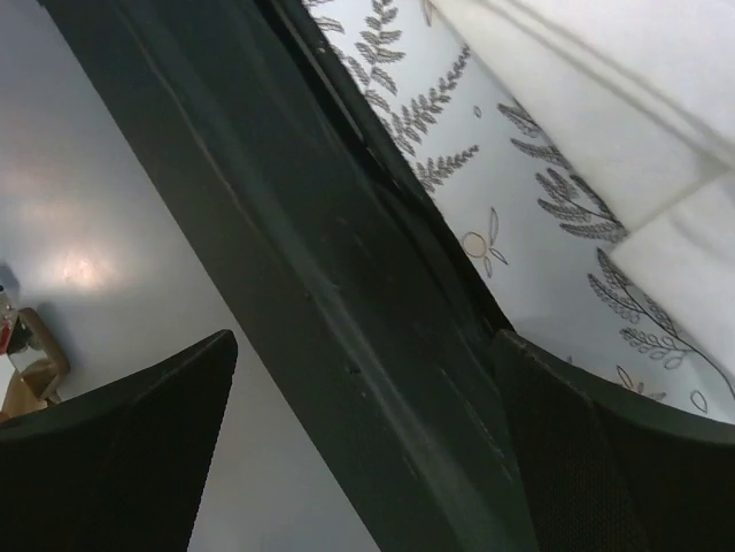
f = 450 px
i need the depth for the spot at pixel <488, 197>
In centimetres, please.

About 13.8 cm

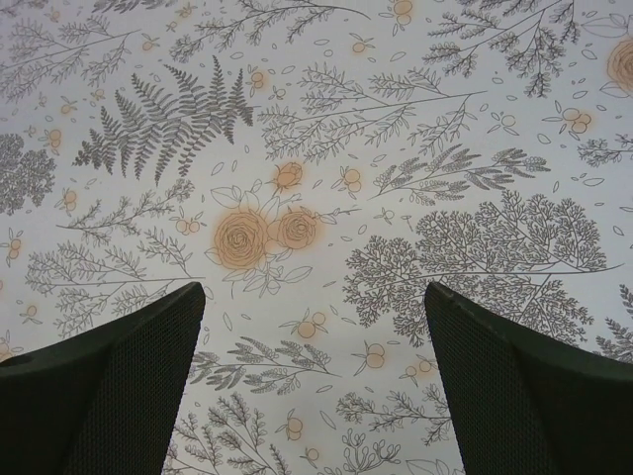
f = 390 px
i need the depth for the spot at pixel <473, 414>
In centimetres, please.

About 10.4 cm

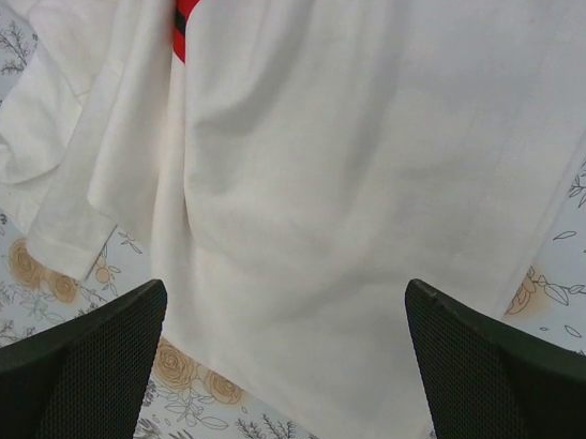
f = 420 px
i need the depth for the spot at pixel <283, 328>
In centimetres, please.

About 24.1 cm

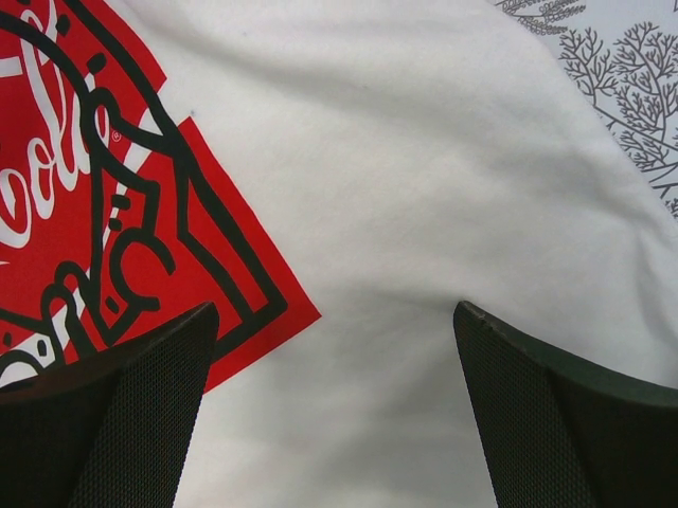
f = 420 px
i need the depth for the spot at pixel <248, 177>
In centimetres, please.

About 17.4 cm

